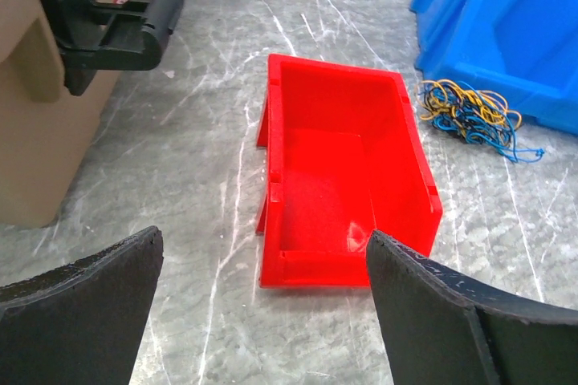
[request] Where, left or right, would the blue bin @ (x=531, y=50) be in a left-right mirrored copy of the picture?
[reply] left
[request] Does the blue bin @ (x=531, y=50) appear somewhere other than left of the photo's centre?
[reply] yes
